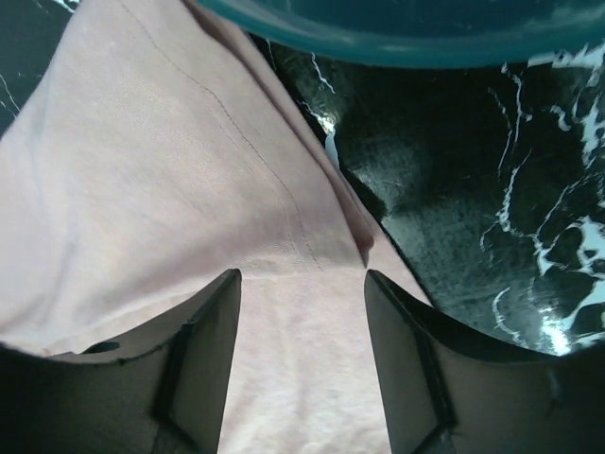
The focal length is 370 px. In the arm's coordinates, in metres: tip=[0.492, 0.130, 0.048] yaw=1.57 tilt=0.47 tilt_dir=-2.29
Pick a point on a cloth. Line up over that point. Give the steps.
Cloth: pixel (142, 189)
Going straight down, the gripper lands at: (318, 251)
Offset right in the image ≈ -0.105 m
Offset up in the image ≈ 0.009 m
Image right, in the arm's axes = (cos(yaw), sin(yaw)) = (cos(1.57), sin(1.57)) = (0.001, 1.000)
Image up, in the arm's axes = (-sin(yaw), cos(yaw)) = (-1.000, 0.001)
Move = offset right × image right + offset up × image up = -0.105 × (0.001, 1.000) + 0.009 × (-1.000, 0.001) = (-0.009, -0.105) m
Goal = tip + move = (0.492, 0.130) + (-0.009, -0.105) = (0.483, 0.025) m
Distance to move = √((-0.009)² + (-0.105)²) = 0.105 m
Lined up before moving (within 0.02 m)? 0.105 ≥ 0.02, so no
